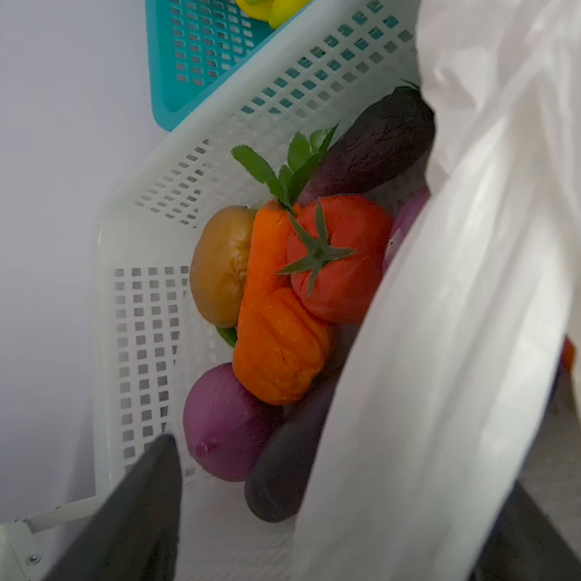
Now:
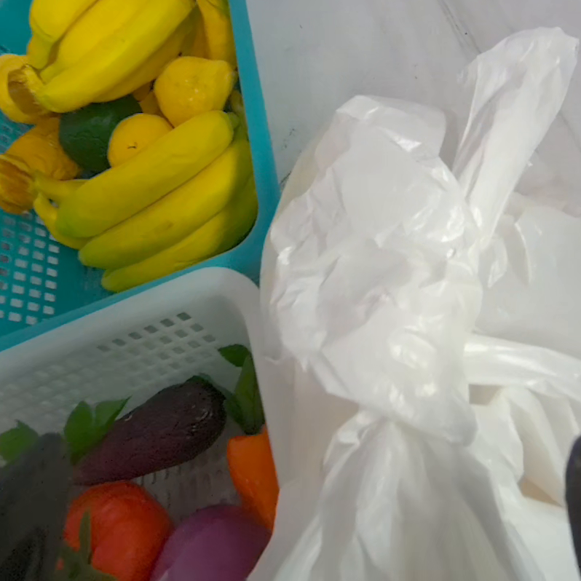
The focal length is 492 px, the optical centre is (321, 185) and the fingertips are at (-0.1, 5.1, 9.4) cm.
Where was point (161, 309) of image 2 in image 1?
[350, 0]
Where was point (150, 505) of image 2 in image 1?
[375, 205]
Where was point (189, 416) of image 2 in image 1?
[397, 119]
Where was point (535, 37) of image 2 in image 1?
out of view
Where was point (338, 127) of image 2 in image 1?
out of view
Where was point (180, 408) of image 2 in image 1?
[386, 114]
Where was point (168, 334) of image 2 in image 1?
[363, 35]
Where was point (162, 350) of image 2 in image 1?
[360, 59]
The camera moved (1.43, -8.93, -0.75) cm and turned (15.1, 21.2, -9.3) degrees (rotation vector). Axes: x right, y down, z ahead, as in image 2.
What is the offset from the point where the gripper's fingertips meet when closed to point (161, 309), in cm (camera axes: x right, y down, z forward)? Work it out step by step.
In image 1: (350, 0)
Lens distortion: small, but non-square pixels can throw off triangulation
Estimated depth: about 26.9 cm
Right of the camera: about -8.8 cm
Down from the camera: about 6.4 cm
From the fingertips = (right, down, depth) - fingertips = (-8.8, 6.4, 26.9) - (-0.1, 5.1, 9.4) = (-8.7, 1.3, 17.5) cm
Would closing now pinch that exact spot? no
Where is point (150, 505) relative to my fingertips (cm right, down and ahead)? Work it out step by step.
In image 1: (375, 205)
Lens distortion: small, but non-square pixels can throw off triangulation
Estimated depth: about 28.3 cm
Right of the camera: about -9.9 cm
Down from the camera: about 17.3 cm
From the fingertips = (right, down, depth) - fingertips = (-9.9, 17.3, 28.3) - (-0.1, 5.1, 9.4) = (-9.8, 12.2, 18.9) cm
Would closing now pinch that exact spot? no
